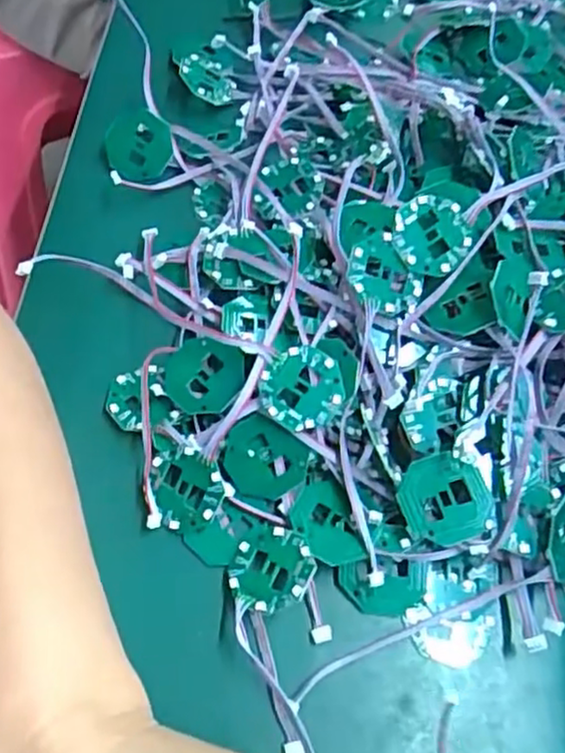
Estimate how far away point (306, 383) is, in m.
0.289
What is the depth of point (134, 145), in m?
0.369
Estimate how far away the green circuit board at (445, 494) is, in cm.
27.5
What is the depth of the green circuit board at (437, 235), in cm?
30.1
